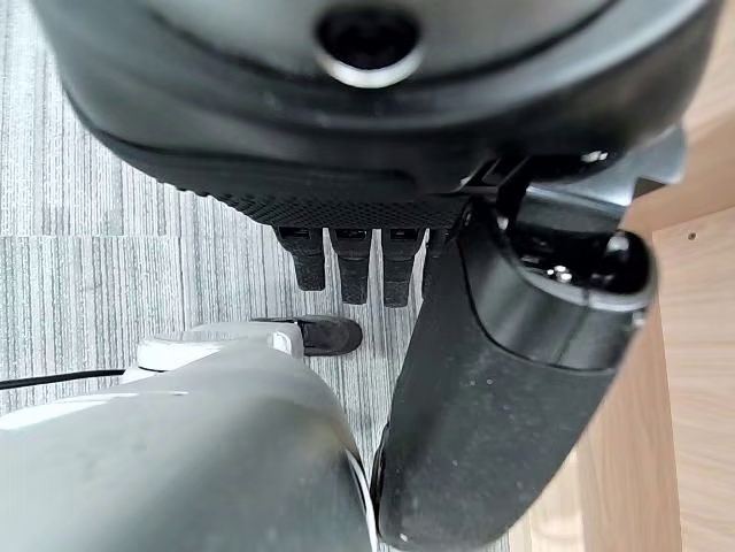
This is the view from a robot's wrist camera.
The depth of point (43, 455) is 7.1 cm.
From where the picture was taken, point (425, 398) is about 8.2 cm away.
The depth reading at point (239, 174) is 6.0 cm.
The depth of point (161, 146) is 5.4 cm.
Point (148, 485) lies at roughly 6.6 cm from the camera.
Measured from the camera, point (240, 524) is 6.9 cm away.
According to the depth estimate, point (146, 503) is 6.2 cm from the camera.
